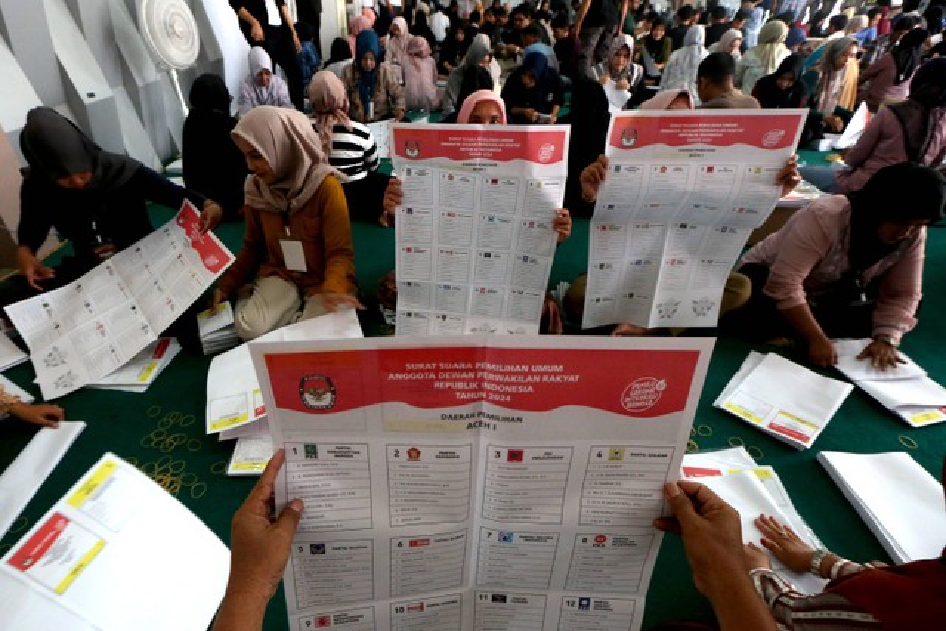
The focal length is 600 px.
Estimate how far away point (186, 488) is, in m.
1.473
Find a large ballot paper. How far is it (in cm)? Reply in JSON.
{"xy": [118, 305], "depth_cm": 179.8}
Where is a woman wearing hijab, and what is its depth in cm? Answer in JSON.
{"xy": [287, 228], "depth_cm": 183.4}
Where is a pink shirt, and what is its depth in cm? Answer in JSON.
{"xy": [829, 260], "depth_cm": 180.5}
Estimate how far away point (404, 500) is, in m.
0.815
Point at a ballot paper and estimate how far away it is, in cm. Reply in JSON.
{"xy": [682, 210], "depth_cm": 157.1}
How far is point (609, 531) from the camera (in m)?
0.842
